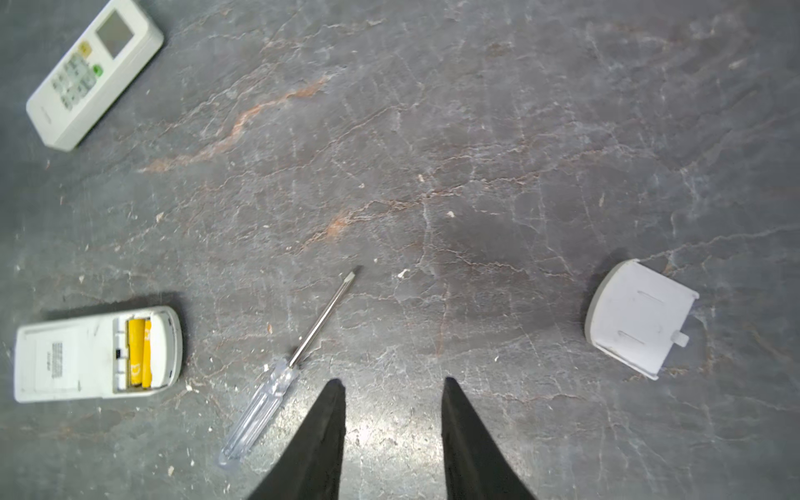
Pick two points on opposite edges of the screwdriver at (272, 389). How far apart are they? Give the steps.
True size ≈ 13.9 cm
Endpoints: (223, 468), (334, 293)
Size in the image = √((334 − 223)² + (468 − 293)²) = 207 px
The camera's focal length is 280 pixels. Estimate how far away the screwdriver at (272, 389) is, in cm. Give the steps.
Depth = focal length × true size ÷ size in the image = 280 × 13.9 ÷ 207 = 18.8 cm
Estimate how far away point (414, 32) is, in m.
0.20
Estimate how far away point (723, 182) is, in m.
0.15
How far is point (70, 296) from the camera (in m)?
0.24
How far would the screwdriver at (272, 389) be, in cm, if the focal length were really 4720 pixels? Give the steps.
Depth = focal length × true size ÷ size in the image = 4720 × 13.9 ÷ 207 = 316.9 cm
